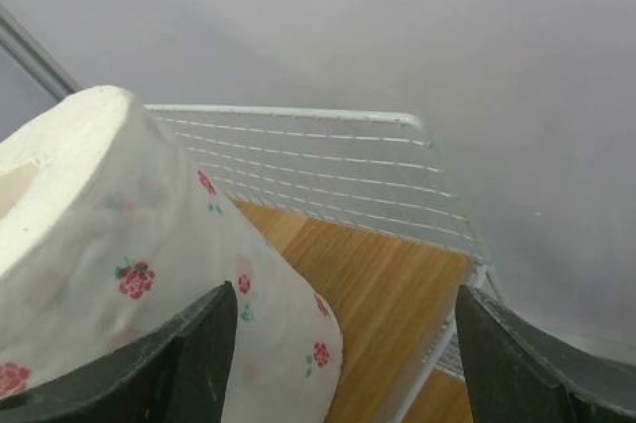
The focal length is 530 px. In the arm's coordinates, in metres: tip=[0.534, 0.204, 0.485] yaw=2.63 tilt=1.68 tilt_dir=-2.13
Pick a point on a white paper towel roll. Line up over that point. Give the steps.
White paper towel roll: at (86, 231)
Spot straight below the gripper: (422, 401)
Error right in the image ≈ -0.039 m
Error up in the image ≈ -0.009 m, ignoring height (the point only appears above the landing spot because of the viewpoint)
Image right, in the arm's axes = (cos(yaw), sin(yaw)) = (cos(2.63), sin(2.63)) = (-0.872, 0.490)
Image up, in the arm's axes = (-sin(yaw), cos(yaw)) = (-0.490, -0.872)
Move = error right × image right + error up × image up = -0.039 × (-0.872, 0.490) + (-0.009) × (-0.490, -0.872) = (0.038, -0.011) m
New position = tip + move = (0.534, 0.204) + (0.038, -0.011) = (0.572, 0.193) m
Length of the move = √(0.038² + (-0.011)²) = 0.040 m
Lined up to begin with (within 0.02 m)? 0.040 ≥ 0.02, so no
